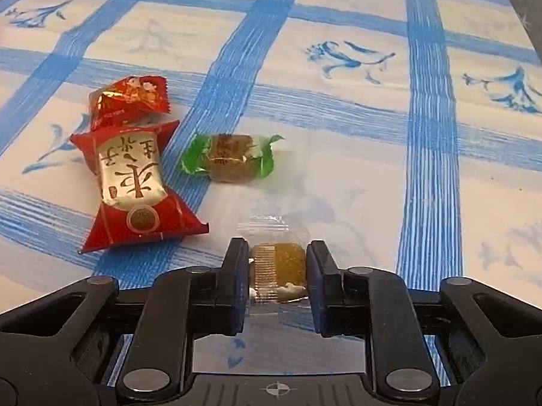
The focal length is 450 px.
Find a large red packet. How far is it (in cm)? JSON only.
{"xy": [139, 209], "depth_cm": 16.2}
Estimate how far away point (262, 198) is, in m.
0.20
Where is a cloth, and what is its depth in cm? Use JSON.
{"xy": [429, 154], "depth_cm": 22.2}
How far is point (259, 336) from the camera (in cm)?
15.0
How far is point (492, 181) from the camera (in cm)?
21.0
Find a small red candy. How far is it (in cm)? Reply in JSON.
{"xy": [129, 98], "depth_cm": 22.2}
